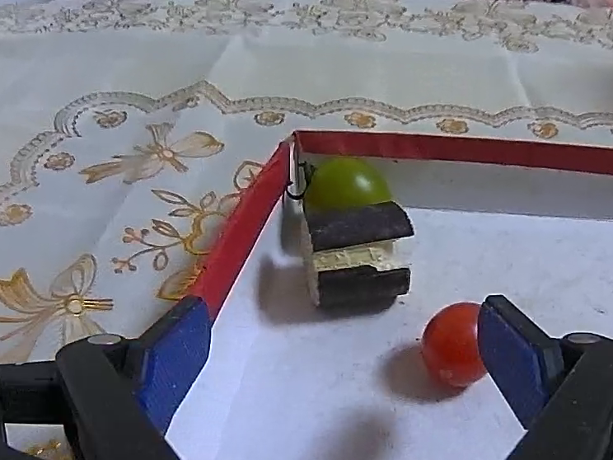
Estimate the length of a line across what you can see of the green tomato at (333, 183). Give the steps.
Actual size ≈ 3.1 cm
Edges: (306, 186), (383, 178)
Size in the image = √((383 − 306)² + (186 − 178)²) = 77 px
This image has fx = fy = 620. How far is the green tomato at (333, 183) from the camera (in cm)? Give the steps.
Depth = focal length × actual size / size in the image = 620 × 3.1 / 77 = 25.0 cm
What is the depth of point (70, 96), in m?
0.39
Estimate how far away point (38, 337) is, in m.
0.20
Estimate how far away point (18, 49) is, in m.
0.47
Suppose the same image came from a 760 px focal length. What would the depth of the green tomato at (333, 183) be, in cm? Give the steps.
Depth = focal length × actual size / size in the image = 760 × 3.1 / 77 = 30.6 cm
